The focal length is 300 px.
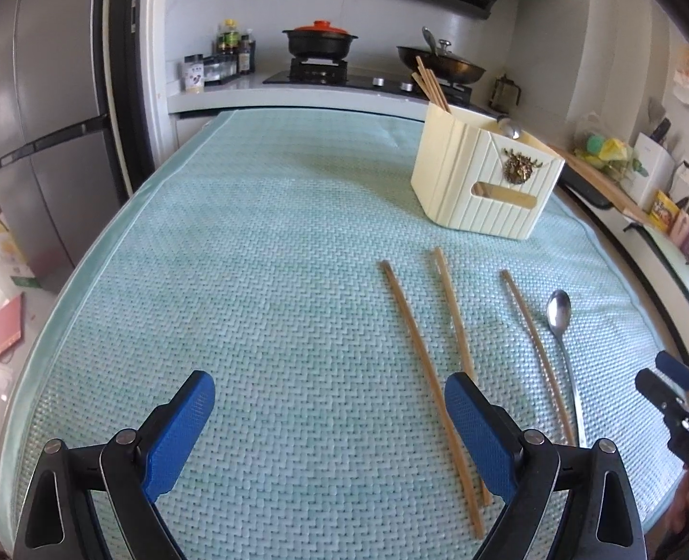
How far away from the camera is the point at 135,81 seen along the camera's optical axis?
0.469 m

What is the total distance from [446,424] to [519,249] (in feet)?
0.866

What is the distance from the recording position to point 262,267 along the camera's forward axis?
24.8 cm

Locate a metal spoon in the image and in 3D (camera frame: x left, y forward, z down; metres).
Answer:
(559,320), at (-0.210, 0.231, 0.036)

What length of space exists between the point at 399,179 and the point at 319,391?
1.102 ft

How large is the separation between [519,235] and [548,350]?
17.2 centimetres

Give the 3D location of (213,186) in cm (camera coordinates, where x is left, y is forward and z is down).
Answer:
(16.5, 34.0, -12.2)

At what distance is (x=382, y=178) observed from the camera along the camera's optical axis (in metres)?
0.407

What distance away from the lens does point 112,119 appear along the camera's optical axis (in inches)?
20.61

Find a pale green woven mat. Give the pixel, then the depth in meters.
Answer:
(259, 262), 0.251 meters

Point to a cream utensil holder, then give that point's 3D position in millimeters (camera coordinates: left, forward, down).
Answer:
(484,181), at (-152, 284, -107)

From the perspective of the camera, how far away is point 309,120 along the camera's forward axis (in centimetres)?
59.1

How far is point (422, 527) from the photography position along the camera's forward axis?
116 millimetres

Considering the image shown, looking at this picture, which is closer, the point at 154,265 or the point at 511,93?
the point at 154,265

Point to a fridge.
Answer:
(43, 133)

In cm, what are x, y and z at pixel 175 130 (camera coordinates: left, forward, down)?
(46.4, 65.6, -42.6)

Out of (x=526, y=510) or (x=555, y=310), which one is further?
(x=555, y=310)

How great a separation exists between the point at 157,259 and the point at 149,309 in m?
0.064

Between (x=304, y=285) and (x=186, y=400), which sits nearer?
(x=186, y=400)

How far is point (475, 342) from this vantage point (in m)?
0.215

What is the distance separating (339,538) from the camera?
110mm
